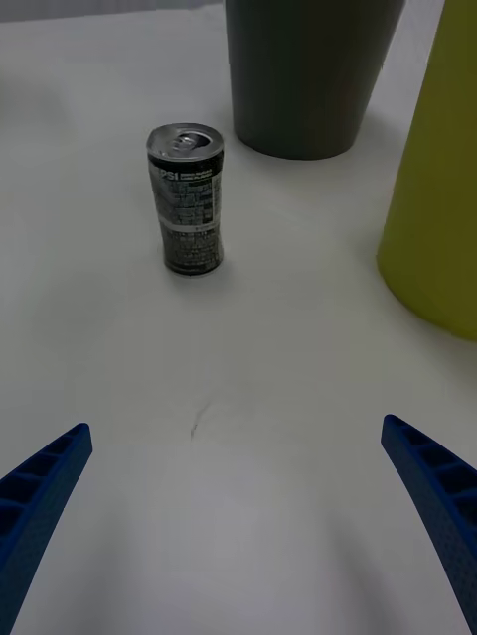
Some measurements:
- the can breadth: 47 mm
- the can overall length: 110 mm
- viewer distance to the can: 262 mm
